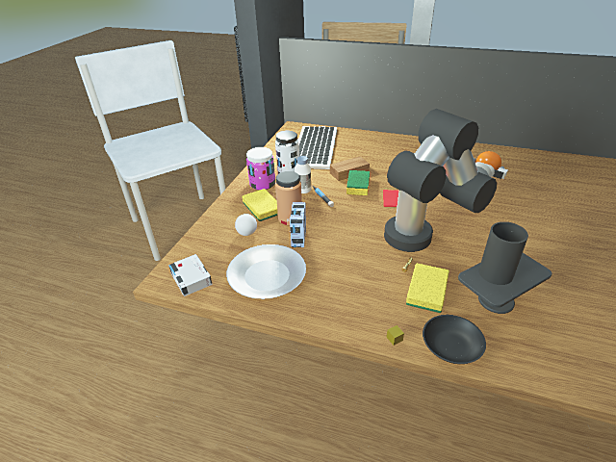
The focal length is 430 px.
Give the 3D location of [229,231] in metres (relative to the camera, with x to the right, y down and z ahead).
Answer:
(-0.210, 0.001, 1.157)

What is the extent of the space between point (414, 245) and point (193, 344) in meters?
1.013

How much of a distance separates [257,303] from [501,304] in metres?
0.496

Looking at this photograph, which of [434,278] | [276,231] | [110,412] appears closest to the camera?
[434,278]

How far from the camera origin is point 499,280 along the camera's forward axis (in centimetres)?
85.3

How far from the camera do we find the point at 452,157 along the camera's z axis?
38.34 inches

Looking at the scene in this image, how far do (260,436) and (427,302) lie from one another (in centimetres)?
79.6

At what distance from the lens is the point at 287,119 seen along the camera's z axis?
5.630ft

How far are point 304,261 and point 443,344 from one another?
1.226 feet

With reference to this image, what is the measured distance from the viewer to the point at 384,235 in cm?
110.8

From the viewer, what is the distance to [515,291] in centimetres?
84.5

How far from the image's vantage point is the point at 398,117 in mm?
1564

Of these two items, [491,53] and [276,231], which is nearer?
[276,231]

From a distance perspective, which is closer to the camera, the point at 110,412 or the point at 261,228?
the point at 261,228

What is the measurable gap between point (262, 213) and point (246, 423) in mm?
717

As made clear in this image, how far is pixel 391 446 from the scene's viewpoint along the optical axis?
133.8 cm

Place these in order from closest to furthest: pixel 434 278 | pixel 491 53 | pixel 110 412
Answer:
pixel 434 278, pixel 491 53, pixel 110 412

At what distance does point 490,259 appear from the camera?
0.840 metres

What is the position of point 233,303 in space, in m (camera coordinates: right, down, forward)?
(-0.164, 0.160, 0.950)

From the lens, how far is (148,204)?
2.450 m

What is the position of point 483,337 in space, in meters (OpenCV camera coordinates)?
(0.336, 0.204, 0.828)

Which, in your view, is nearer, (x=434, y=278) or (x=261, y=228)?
(x=434, y=278)

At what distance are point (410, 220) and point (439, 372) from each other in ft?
1.213
